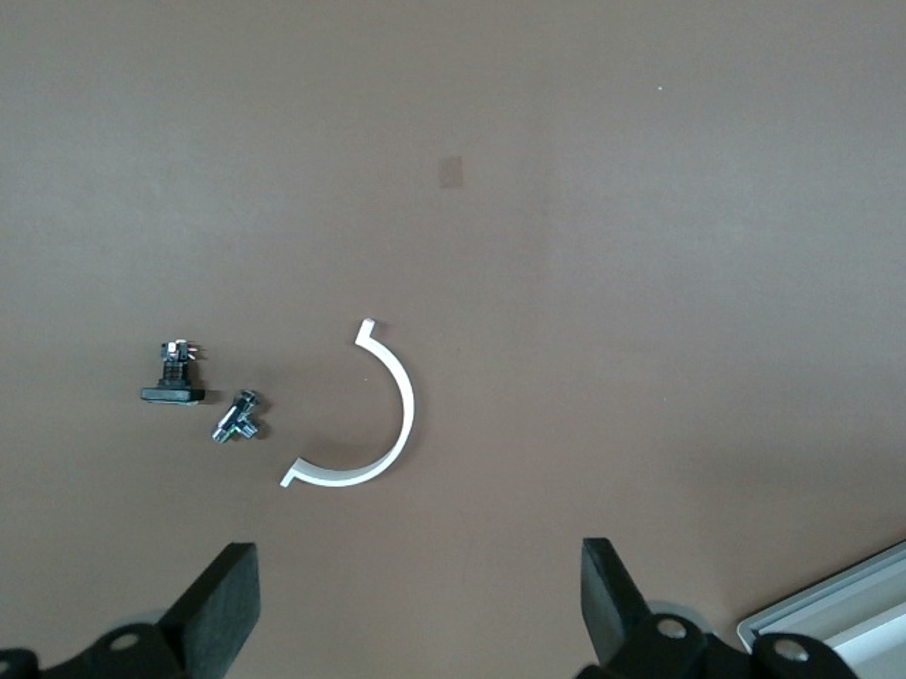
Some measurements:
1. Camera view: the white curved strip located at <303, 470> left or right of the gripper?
left
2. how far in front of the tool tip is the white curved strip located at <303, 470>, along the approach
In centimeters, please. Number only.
38.8
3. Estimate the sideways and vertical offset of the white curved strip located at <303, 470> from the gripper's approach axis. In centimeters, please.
left by 14.7, then down by 10.0
